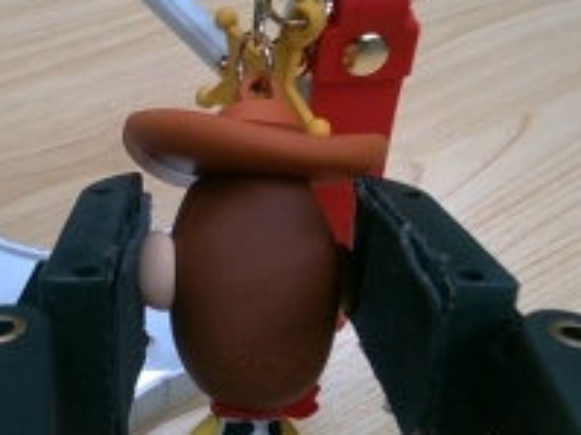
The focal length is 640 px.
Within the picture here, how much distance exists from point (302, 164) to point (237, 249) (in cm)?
1.6

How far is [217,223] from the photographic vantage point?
0.289 ft

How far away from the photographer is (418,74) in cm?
29.4

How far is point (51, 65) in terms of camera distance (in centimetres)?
25.2

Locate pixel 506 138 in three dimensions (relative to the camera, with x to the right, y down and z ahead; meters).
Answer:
(0.087, -0.033, 0.278)

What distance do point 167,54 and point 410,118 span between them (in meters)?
0.11

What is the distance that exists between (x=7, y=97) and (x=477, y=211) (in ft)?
0.61

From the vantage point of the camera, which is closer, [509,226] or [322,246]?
[322,246]

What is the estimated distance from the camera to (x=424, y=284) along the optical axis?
0.08 meters

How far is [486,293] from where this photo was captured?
7.6 centimetres

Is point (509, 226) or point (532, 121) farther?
point (532, 121)

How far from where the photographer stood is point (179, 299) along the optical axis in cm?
8.7

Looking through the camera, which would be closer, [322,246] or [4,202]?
[322,246]

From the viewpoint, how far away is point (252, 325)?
0.09 meters

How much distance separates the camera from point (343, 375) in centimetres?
19.7

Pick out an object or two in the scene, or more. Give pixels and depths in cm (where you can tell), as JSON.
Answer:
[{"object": "red strap", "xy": [363, 62]}, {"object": "cowboy figure keychain", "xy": [255, 281], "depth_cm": 8.5}]

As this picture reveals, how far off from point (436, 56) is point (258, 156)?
23.6cm

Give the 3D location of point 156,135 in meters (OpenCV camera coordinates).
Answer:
(-0.019, -0.012, 0.088)
